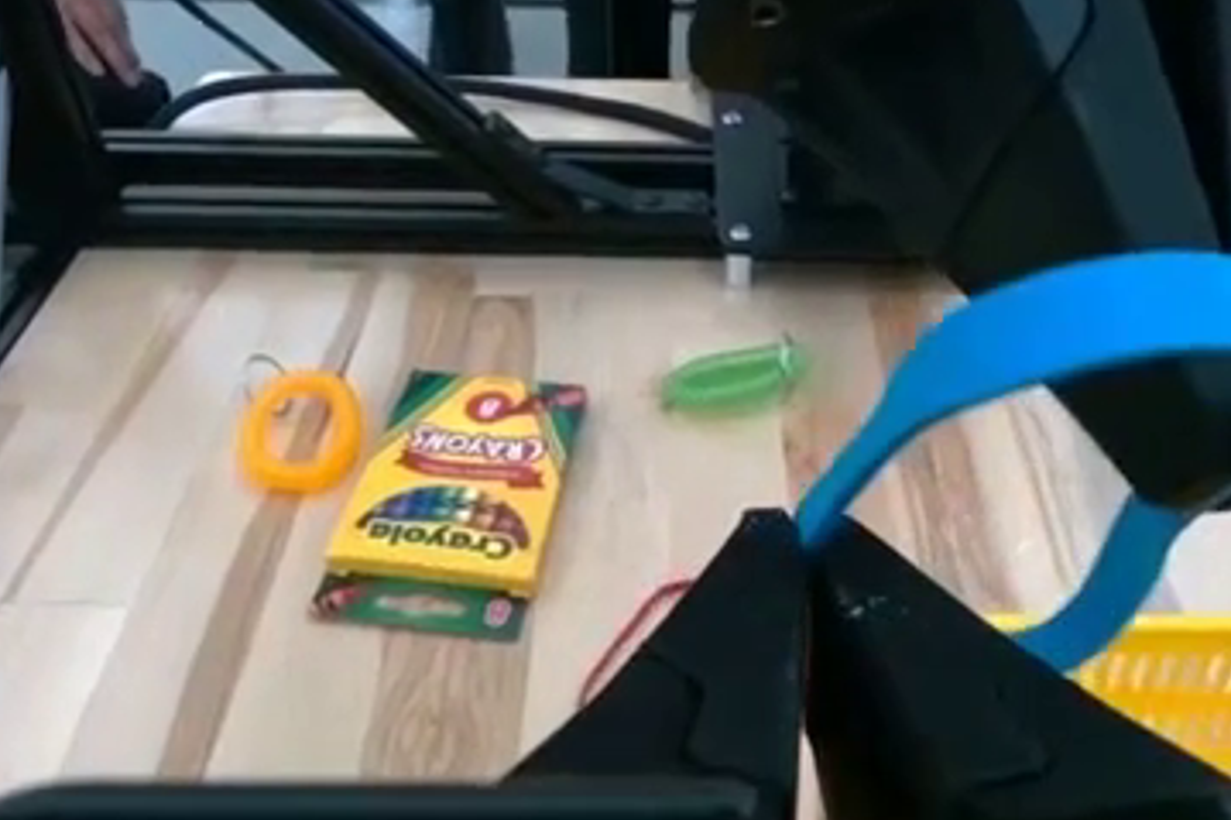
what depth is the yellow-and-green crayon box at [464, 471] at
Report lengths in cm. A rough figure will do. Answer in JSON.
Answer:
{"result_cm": 40}
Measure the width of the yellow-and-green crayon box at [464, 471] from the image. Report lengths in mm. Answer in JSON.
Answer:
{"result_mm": 72}
